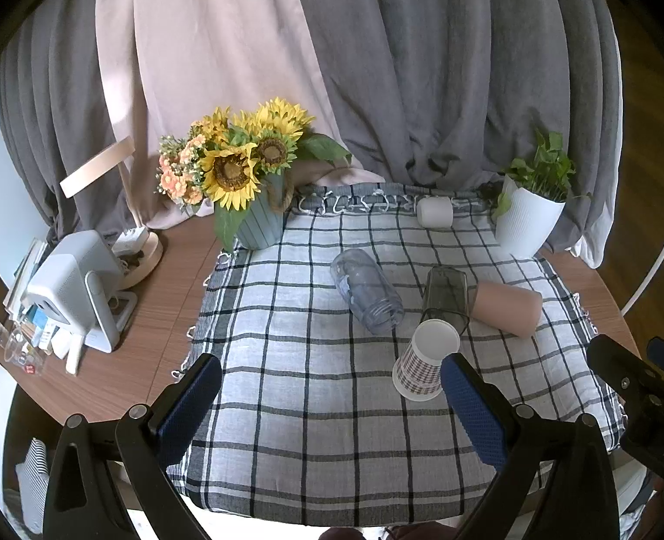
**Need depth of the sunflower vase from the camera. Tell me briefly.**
Estimated at 46.1 cm.

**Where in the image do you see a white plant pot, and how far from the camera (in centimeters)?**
(x=527, y=223), 37.8 cm

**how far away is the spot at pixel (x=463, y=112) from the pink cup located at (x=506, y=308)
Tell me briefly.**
roughly 35.5 cm

